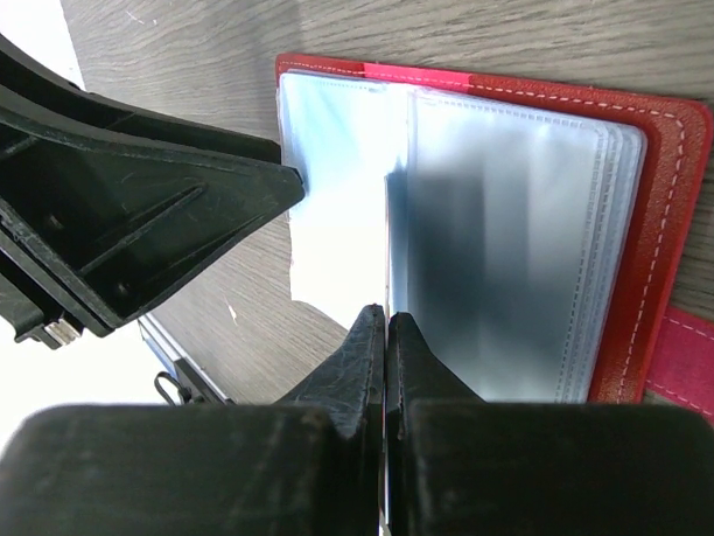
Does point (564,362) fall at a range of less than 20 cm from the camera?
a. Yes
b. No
a
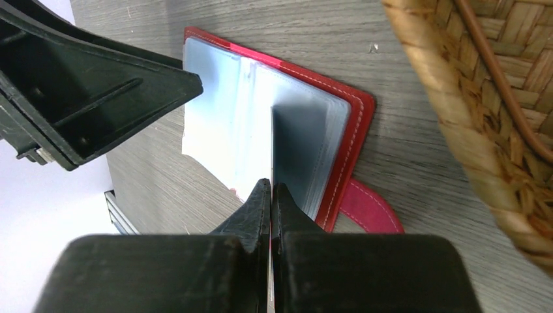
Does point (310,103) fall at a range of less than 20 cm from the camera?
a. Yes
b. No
a
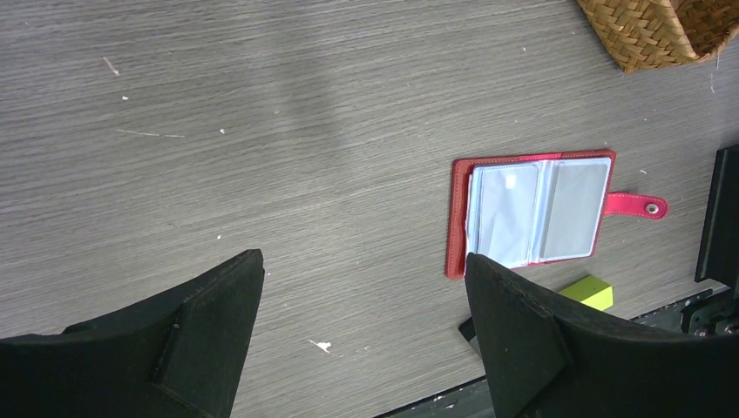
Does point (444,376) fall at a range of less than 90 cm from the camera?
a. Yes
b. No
a
